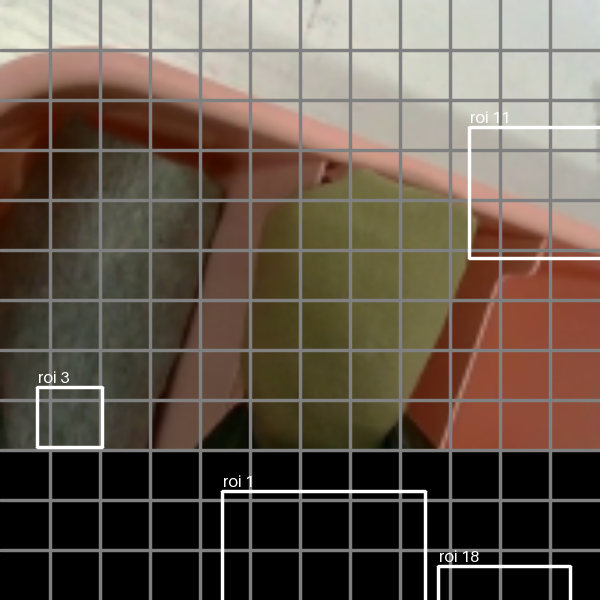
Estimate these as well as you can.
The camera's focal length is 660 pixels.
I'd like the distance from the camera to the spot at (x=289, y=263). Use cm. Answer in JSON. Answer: {"value_cm": 11.8}
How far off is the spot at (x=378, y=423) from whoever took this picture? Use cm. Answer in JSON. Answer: {"value_cm": 11.4}
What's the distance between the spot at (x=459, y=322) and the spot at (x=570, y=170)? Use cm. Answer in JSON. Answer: {"value_cm": 11.8}
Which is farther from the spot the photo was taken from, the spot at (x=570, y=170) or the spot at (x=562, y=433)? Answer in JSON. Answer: {"value": "spot at (x=570, y=170)"}
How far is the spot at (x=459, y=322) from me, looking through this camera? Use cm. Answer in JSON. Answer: {"value_cm": 16.6}
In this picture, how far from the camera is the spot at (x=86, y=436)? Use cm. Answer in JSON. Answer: {"value_cm": 14.5}
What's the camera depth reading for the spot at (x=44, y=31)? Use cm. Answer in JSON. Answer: {"value_cm": 17.7}
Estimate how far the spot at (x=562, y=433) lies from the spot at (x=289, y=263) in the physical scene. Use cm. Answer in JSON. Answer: {"value_cm": 14.0}
